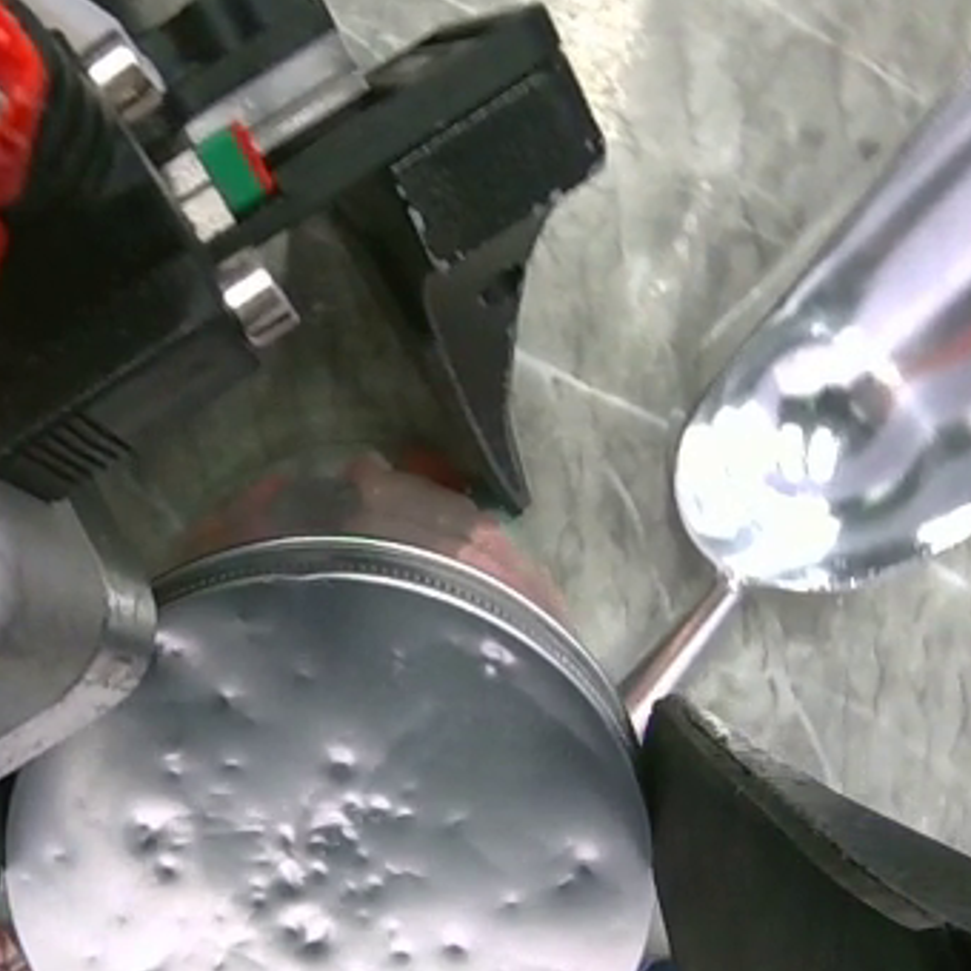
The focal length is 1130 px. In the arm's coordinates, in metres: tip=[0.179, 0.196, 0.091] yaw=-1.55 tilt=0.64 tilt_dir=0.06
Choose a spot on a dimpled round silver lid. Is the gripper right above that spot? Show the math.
Dimpled round silver lid: pixel (341, 921)
Spot straight below the gripper: (321, 722)
Error right in the image: about 0.003 m
Error up in the image: about -0.022 m
Image right, in the arm's axes = (cos(yaw), sin(yaw)) = (cos(-1.55), sin(-1.55)) = (0.021, -1.000)
Image up, in the arm's axes = (-sin(yaw), cos(yaw)) = (1.000, 0.021)
Move = error right * image right + error up * image up = 0.003 * (0.021, -1.000) + (-0.022) * (1.000, 0.021) = (-0.022, -0.003) m
Goal = tip + move = (0.179, 0.196) + (-0.022, -0.003) = (0.157, 0.193) m
Distance to move = sqrt((-0.022)^2 + (-0.003)^2) = 0.022 m
Lined up (within 0.02 m)? 0.022 >= 0.02, so no
